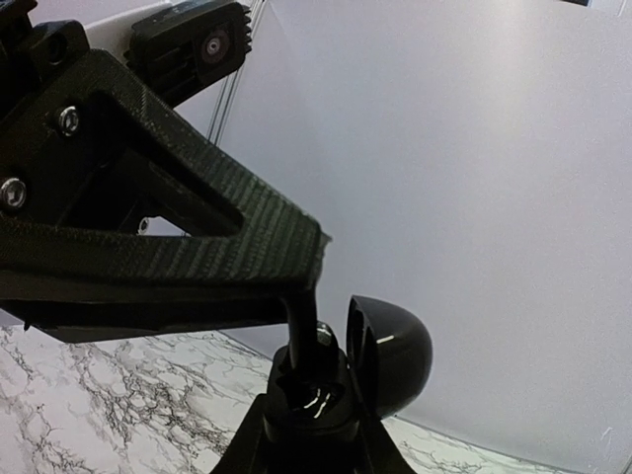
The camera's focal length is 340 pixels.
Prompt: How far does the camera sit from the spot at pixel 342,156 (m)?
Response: 0.721

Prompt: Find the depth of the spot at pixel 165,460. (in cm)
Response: 32.7

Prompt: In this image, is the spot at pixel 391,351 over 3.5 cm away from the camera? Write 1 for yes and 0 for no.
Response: 1

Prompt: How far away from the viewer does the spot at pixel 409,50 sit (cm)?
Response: 66.1

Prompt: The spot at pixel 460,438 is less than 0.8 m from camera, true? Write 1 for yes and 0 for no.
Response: 1

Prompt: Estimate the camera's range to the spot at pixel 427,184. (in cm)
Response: 62.9

